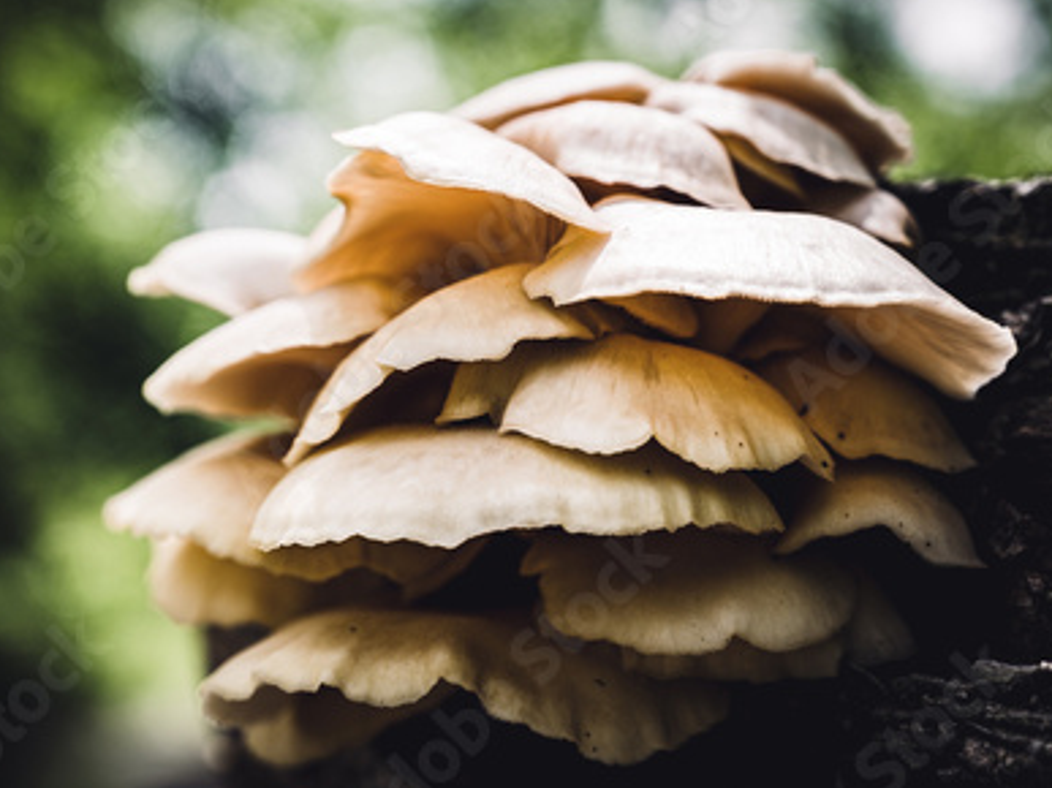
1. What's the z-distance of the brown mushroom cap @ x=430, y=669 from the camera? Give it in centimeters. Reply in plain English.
Approximately 19.2 cm.
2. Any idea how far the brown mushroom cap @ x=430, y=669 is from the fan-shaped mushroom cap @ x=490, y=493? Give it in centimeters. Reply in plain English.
Approximately 4.0 cm.
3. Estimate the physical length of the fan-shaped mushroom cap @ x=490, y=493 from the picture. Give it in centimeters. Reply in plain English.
That's around 8.8 cm.
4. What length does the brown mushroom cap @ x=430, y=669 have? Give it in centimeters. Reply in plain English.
Best guess, 9.9 cm.
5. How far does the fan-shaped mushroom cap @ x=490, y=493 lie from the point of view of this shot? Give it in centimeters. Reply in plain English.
Roughly 17.6 cm from the viewpoint.
